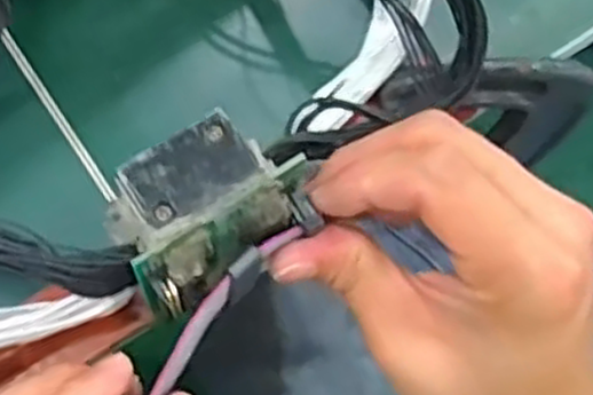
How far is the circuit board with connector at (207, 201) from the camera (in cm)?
29.0
